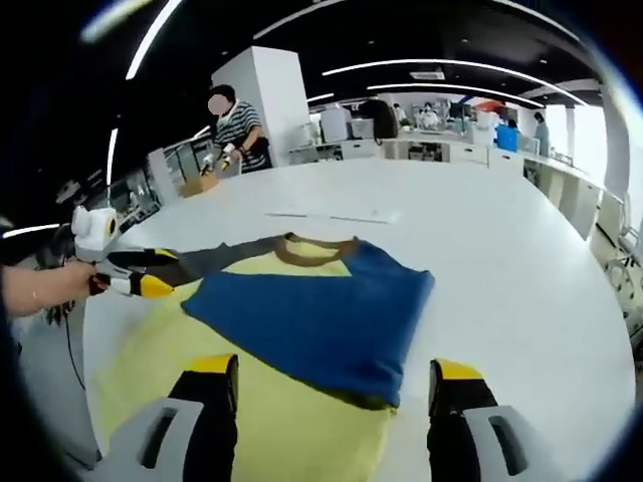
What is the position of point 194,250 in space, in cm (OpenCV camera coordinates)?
(-30.6, -1.8, 41.1)

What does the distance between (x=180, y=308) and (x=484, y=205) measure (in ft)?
1.93

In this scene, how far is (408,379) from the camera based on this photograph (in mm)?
139

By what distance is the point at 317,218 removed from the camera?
0.42 m

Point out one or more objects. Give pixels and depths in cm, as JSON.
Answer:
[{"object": "striped shirt", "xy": [236, 127], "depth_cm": 129.4}, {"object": "blue sleeve", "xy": [315, 319], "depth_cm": 19.9}, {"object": "thin white strip", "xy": [332, 216], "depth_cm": 41.4}]

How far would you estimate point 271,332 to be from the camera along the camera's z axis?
0.20 meters

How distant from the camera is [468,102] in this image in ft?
10.33

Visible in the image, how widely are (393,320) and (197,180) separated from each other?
55.77 inches

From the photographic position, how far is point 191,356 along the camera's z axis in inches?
6.95

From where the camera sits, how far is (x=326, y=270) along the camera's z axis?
0.877 ft

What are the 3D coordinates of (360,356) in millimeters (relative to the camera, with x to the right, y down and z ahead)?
(24, 78, 155)

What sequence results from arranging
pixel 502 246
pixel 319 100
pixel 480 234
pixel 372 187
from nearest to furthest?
pixel 502 246
pixel 480 234
pixel 372 187
pixel 319 100

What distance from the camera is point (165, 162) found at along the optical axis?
3.77 meters

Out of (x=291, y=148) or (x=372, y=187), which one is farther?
(x=291, y=148)

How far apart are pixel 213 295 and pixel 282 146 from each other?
2.84 m

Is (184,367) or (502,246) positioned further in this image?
(502,246)

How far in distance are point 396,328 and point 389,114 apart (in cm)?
232.6

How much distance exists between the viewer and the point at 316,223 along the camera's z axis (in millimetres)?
400
